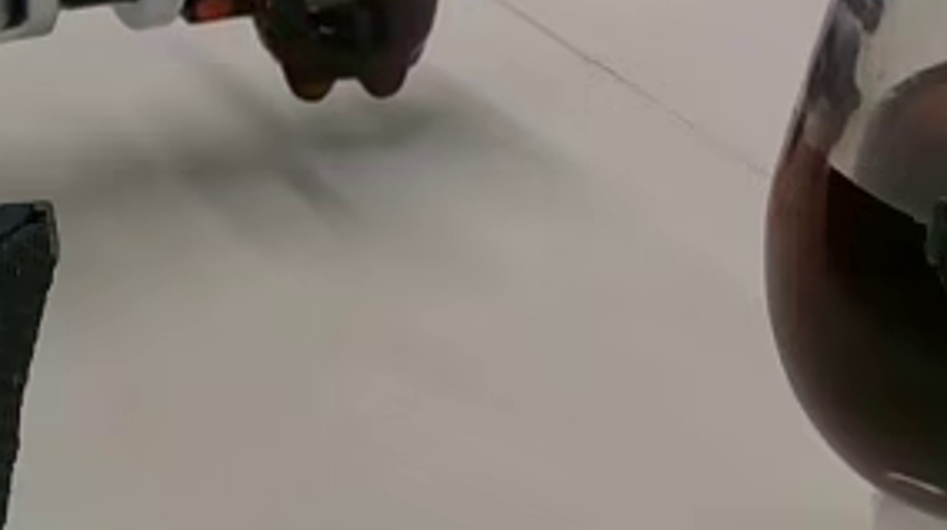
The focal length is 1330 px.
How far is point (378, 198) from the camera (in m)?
0.443
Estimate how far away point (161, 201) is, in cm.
43.5
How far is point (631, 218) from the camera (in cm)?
43.8
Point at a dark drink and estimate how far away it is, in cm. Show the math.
Position in the image: (348, 25)
Opposite edges: (258, 33), (431, 25)
Size in the image = √((431 − 258)² + (33 − 25)²) = 173 px
Physical size ≈ 6.0 cm
Depth = focal length × physical size ÷ size in the image = 1330 × 6.0 ÷ 173 = 46.1 cm
